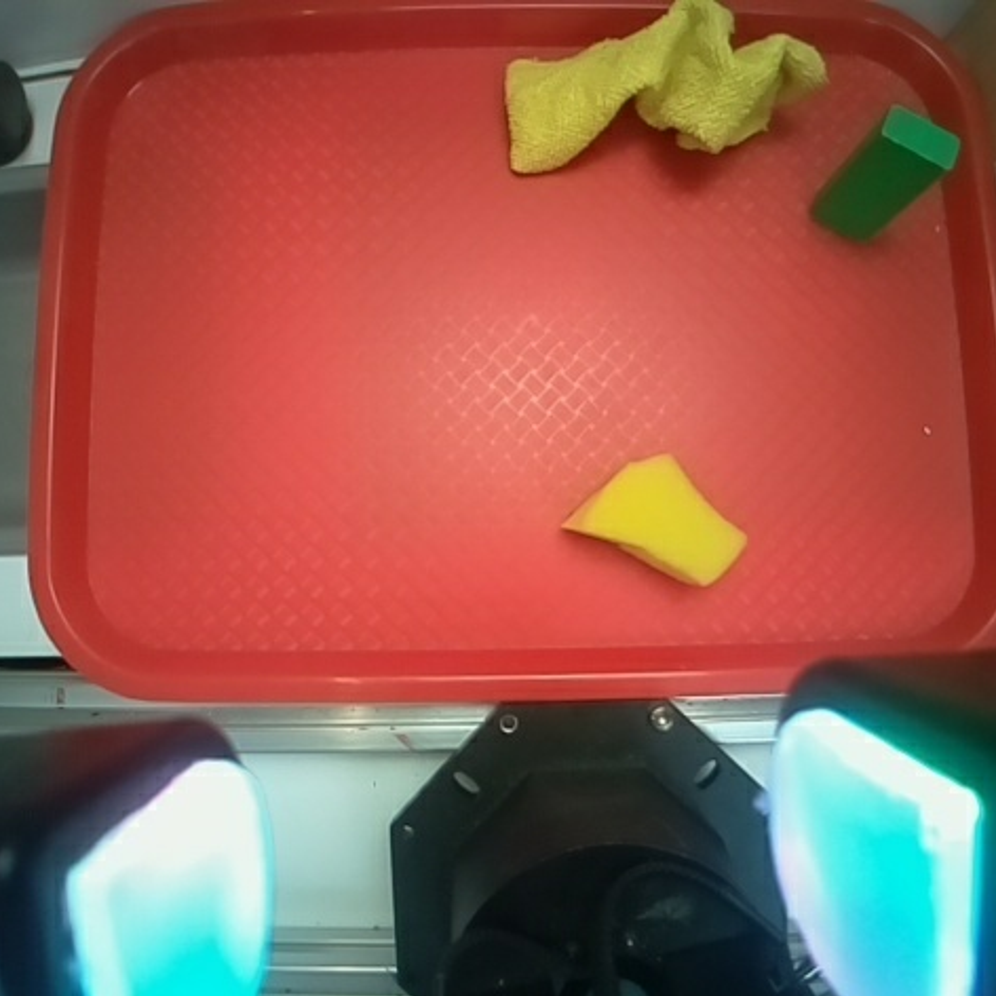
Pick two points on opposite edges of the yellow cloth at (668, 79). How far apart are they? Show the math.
True span ≈ 12.9 cm
Opposite edges: (506, 98), (825, 62)
Apparent span = √((825 - 506)² + (98 - 62)²) = 321 px
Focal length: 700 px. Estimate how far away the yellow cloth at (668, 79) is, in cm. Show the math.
Depth = focal length × true span / apparent span = 700 × 12.9 / 321 = 28.1 cm
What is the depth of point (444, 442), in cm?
29.0
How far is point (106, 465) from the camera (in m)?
0.29
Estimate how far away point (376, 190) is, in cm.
29.6
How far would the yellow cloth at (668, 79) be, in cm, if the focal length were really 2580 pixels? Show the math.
Depth = focal length × true span / apparent span = 2580 × 12.9 / 321 = 103.7 cm
